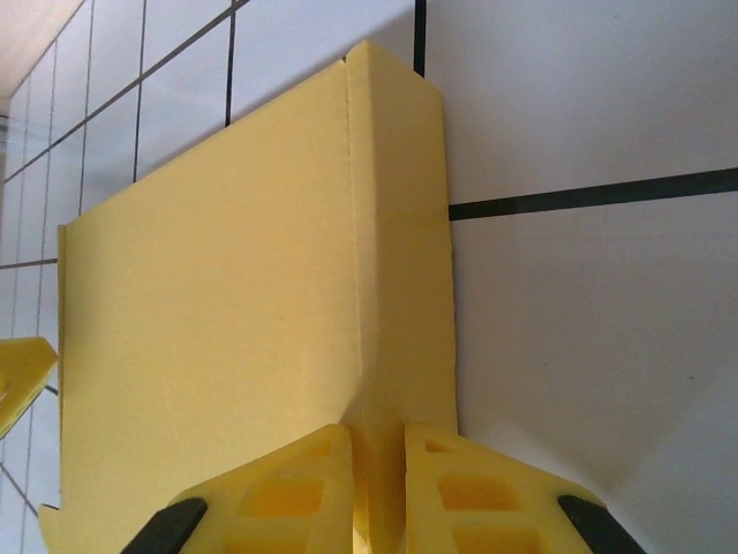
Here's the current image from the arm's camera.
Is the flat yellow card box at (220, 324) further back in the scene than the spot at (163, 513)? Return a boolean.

true

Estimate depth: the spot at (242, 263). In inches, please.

about 4.7 in

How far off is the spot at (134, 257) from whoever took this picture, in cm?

about 16.7 cm

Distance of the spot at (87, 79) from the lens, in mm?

about 331 mm

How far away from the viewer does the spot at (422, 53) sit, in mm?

about 124 mm

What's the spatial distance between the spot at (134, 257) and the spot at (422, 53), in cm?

about 12.2 cm

